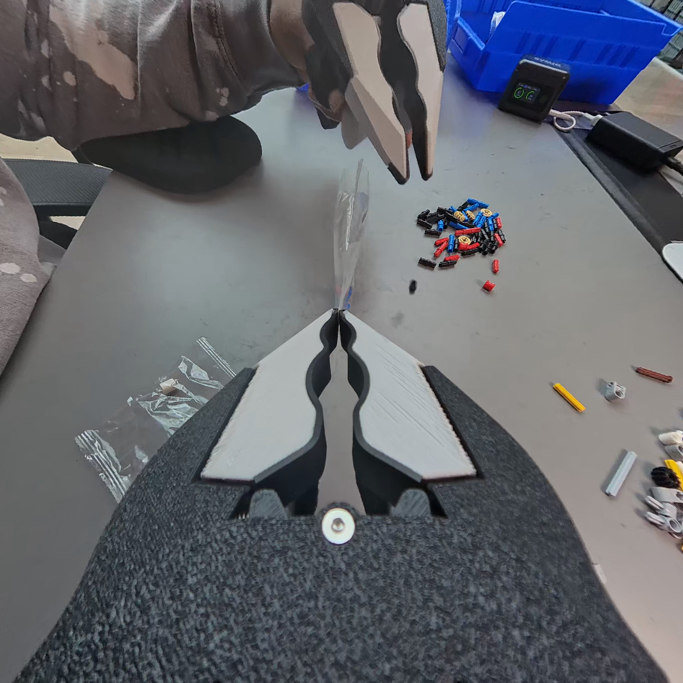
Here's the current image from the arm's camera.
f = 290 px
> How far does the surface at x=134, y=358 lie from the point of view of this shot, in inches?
The surface at x=134, y=358 sits about 7.7 inches away.
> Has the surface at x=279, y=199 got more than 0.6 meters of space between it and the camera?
No
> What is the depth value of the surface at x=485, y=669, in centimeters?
Roughly 3.7 centimeters from the viewpoint.
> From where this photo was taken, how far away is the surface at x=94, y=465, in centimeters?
I'd estimate 16.1 centimeters.
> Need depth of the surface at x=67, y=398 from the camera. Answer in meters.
Roughly 0.178 meters from the viewpoint.
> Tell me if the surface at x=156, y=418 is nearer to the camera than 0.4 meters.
Yes
